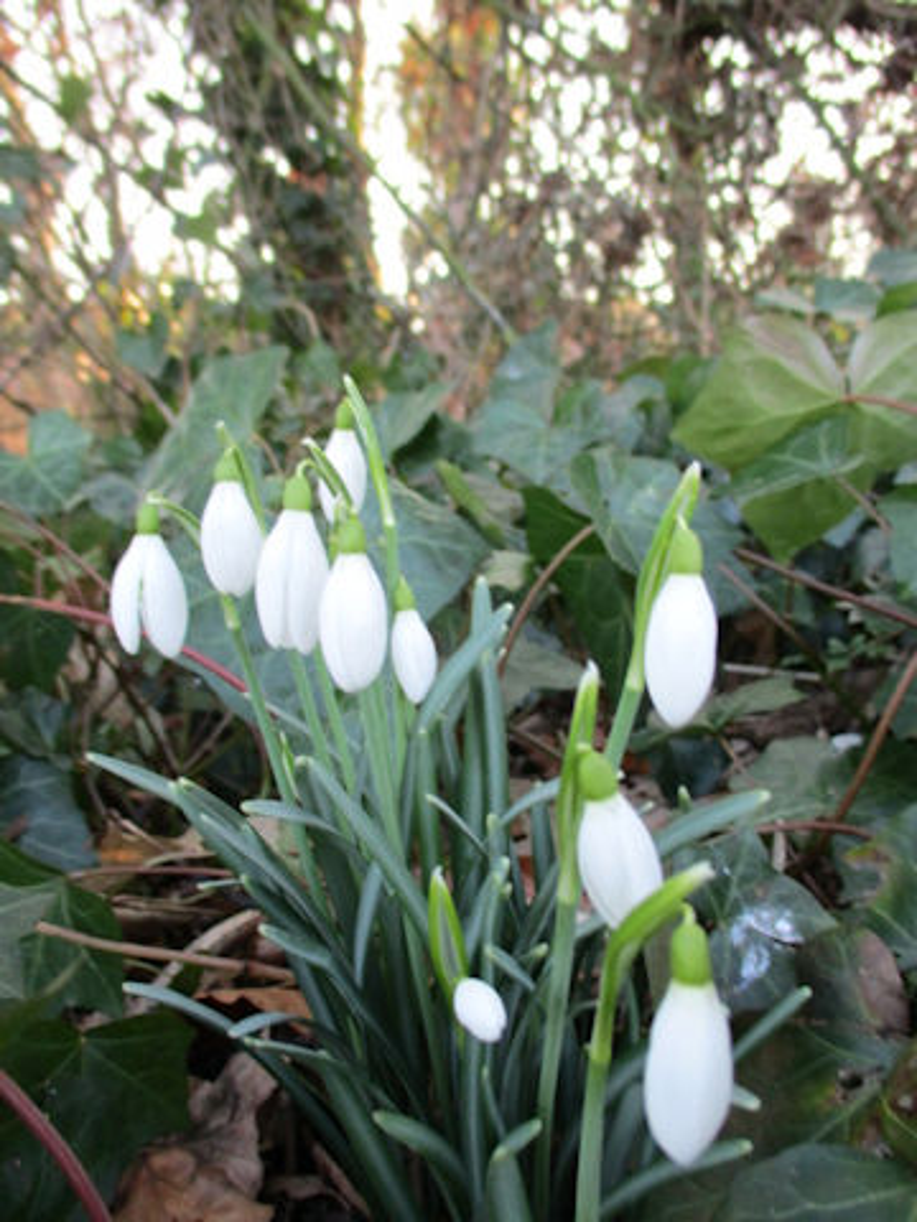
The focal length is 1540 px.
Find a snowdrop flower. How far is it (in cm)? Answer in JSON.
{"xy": [689, 1052], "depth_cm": 15.2}
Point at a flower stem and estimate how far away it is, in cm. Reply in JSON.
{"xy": [258, 703], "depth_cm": 21.5}
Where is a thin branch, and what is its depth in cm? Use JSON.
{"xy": [166, 953], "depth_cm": 23.6}
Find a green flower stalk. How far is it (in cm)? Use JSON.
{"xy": [645, 607], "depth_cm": 18.0}
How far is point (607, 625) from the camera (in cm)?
30.0
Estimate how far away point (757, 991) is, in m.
0.217
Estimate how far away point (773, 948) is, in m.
0.221
